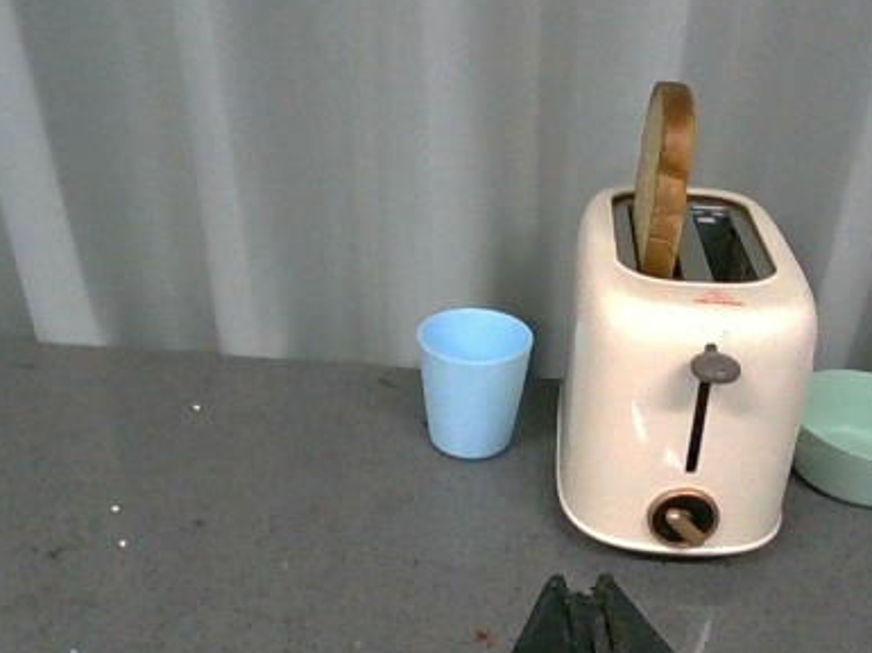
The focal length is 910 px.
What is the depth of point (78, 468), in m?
0.60
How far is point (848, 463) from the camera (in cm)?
57.4
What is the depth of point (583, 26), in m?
0.61
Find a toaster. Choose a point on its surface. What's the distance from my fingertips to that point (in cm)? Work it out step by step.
Where the fingertips would meet: at (565, 609), depth: about 10.2 cm
Toaster: at (685, 388), depth: about 46.4 cm
Forward = object depth - fingertip depth = 46.4 - 10.2 = 36.2 cm
Right of the fingertips: about 9.3 cm
Down from the fingertips: about -3.7 cm
Straight-line distance = sqrt(forward^2 + right^2 + down^2) = sqrt(36.2^2 + 9.3^2 + (-3.7)^2) = 37.6 cm
